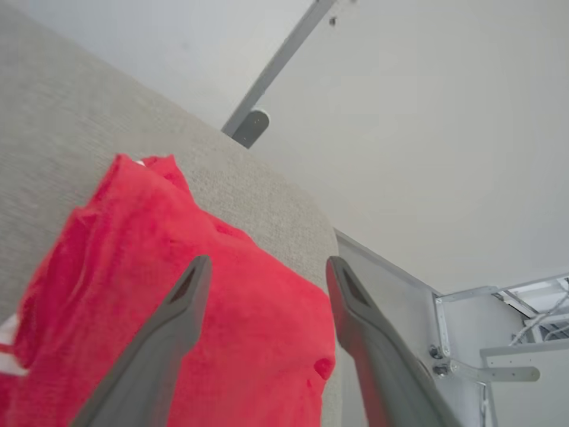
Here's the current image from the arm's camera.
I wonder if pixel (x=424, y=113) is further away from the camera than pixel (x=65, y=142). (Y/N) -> Y
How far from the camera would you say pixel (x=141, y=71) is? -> 422 millimeters
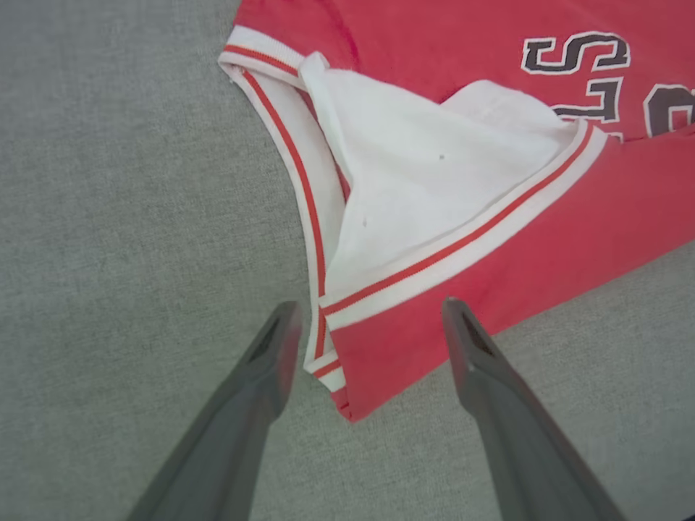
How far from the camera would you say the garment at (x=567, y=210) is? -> 159 millimeters
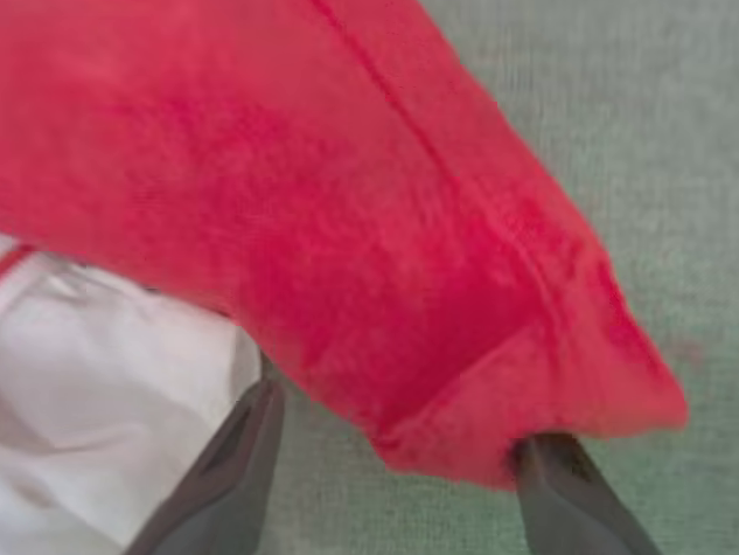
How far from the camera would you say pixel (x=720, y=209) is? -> 150 millimeters
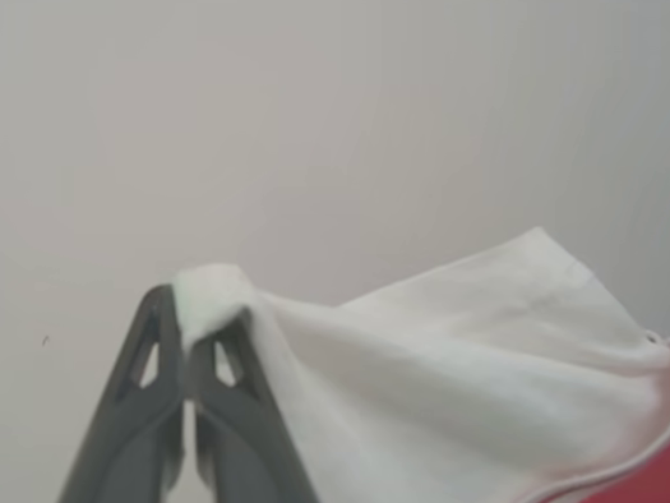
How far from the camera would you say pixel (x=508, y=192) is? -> 594 millimeters
